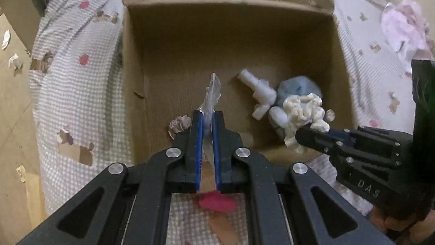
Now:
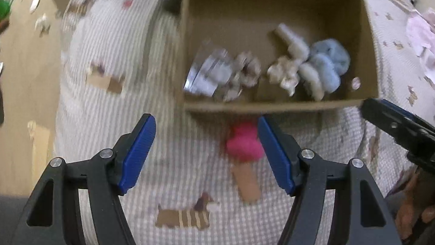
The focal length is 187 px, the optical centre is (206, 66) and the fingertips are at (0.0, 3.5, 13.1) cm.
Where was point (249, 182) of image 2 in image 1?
[226, 230]
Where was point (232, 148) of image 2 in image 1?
[205, 204]
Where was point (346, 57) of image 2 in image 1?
[317, 92]
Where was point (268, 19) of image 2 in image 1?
[230, 64]
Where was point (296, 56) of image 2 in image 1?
[262, 102]
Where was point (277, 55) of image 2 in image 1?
[243, 103]
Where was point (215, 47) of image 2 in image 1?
[175, 108]
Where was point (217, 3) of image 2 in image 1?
[172, 56]
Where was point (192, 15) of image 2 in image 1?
[147, 73]
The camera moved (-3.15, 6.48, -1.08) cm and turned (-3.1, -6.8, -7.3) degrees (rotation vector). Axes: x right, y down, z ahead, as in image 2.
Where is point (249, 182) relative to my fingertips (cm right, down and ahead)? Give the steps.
Match in image 1: (226, 230)
Lens distortion: too large to triangulate
Estimated depth ~ 19.4 cm
Right of the camera ~ 5.3 cm
Down from the camera ~ 14.2 cm
Offset = (right, down, depth) - fingertips = (5.3, 14.2, 19.4) - (0.0, 3.5, 13.1) = (5.3, 10.7, 6.3) cm
Between the fingers? no
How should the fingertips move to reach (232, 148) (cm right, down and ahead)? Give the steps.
Match in image 1: (205, 204)
Lens distortion: too large to triangulate
Estimated depth ~ 20.0 cm
Right of the camera ~ 3.0 cm
Down from the camera ~ 9.4 cm
Offset = (right, down, depth) - fingertips = (3.0, 9.4, 20.0) - (0.0, 3.5, 13.1) = (3.0, 5.9, 6.9) cm
Between the fingers? no
